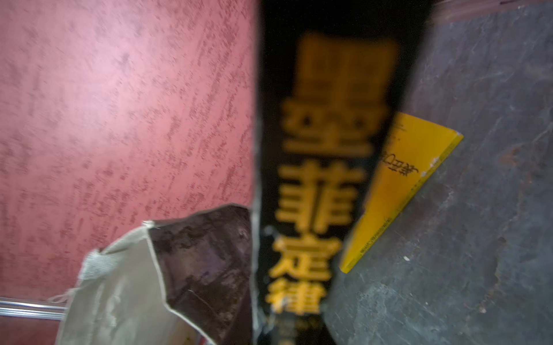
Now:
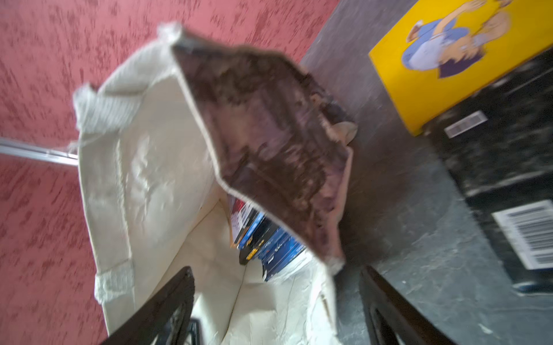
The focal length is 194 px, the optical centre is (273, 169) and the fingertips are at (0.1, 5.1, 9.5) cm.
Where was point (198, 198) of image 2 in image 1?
[160, 334]
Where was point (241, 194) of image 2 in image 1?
[177, 312]
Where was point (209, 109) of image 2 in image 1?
[164, 257]
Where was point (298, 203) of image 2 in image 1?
[223, 316]
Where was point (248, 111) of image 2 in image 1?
[197, 251]
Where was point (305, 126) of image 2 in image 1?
[245, 253]
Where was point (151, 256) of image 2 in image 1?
out of view
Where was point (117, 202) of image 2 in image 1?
[84, 342]
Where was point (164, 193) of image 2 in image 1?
[127, 328]
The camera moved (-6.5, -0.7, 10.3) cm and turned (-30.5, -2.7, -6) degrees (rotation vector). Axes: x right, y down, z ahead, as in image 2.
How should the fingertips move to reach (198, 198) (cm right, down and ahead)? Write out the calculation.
Match in image 1: (160, 334)
Lens distortion: small, but non-square pixels can throw off triangulation
Depth by eye ≈ 29.4 cm
Right of the camera ≈ -11.3 cm
Down from the camera ≈ 4.1 cm
Offset = (right, down, depth) - fingertips = (-11.3, 4.1, 29.4) - (0.1, 5.1, 9.5) = (-11.4, -1.0, 19.9) cm
Between the fingers? no
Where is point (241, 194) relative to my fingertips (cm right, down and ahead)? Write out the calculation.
Match in image 1: (177, 312)
Lens distortion: small
Without the rotation = (177, 312) rotated by (30.5, 2.7, 6) degrees = (198, 180)
Shift in x = 198 - 241 = -43 px
Pixels from centre = 198 - 273 = -75 px
Depth = (focal length × move right - pixels from centre × move ahead) / shift = (194 × (-6.5) - (-75) × 10.3) / (-43) = (-1261 - (-772.5)) / (-43) = -488.5 / (-43) = 11.4 cm
Right of the camera = (x - centre x) × depth / focal length = (241 - 273) × 11.4 / 194 = -1.9 cm
Down from the camera = (y - centre y) × depth / focal length = (194 - 169) × 11.4 / 194 = 1.5 cm
Offset = (right, down, depth) - fingertips = (-1.9, 1.5, 11.4) - (0.1, 5.1, 9.5) = (-2.0, -3.6, 1.9) cm
Between the fingers? no
